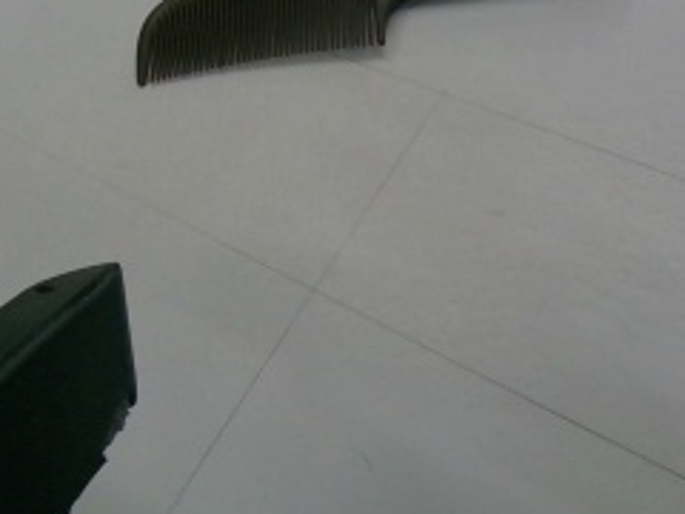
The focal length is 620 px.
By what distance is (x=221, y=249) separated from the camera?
22.3 centimetres

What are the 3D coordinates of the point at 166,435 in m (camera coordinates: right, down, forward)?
(-0.054, 0.055, 0.196)

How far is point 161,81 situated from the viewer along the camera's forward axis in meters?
0.264

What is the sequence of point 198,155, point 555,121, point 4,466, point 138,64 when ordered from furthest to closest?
point 138,64 → point 198,155 → point 555,121 → point 4,466

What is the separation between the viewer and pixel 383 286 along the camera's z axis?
0.206 metres

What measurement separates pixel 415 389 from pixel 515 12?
0.529 feet

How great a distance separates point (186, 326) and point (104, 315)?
0.129 metres

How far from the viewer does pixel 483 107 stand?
0.760ft

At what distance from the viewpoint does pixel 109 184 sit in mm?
244

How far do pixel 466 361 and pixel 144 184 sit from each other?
13.9 cm

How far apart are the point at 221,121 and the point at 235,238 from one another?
0.055 m

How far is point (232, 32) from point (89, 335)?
0.691 ft

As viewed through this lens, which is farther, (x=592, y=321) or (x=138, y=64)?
(x=138, y=64)

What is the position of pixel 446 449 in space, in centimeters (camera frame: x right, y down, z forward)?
(3.1, 5.6, 18.0)

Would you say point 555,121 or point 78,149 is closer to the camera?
point 555,121

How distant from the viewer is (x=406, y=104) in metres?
0.238

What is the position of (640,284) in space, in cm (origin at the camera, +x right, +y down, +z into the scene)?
(9.5, 0.9, 19.1)

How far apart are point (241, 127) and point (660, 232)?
15.8cm

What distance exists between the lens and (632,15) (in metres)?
0.239

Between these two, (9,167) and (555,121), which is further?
(9,167)

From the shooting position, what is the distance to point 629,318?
18.7cm

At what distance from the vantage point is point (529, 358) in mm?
187

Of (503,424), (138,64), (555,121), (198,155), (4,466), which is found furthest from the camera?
(138,64)
